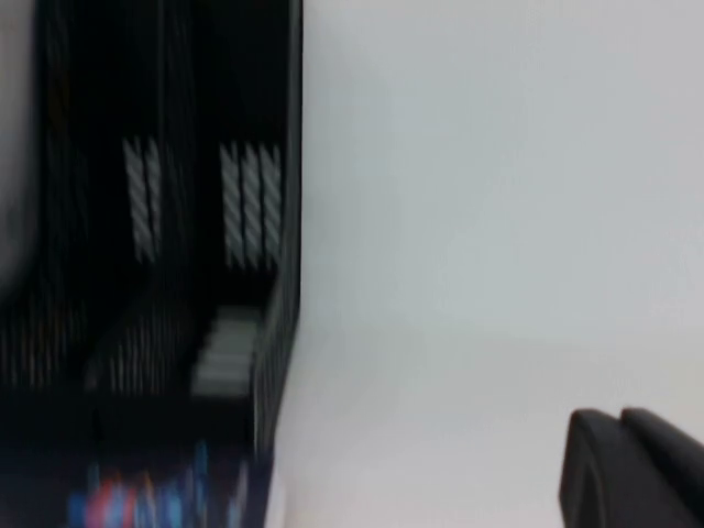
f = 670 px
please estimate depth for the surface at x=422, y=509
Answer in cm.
About 41.5 cm from the camera.

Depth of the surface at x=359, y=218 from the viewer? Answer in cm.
Its depth is about 60.7 cm.

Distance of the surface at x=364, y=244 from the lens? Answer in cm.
About 61.6 cm.

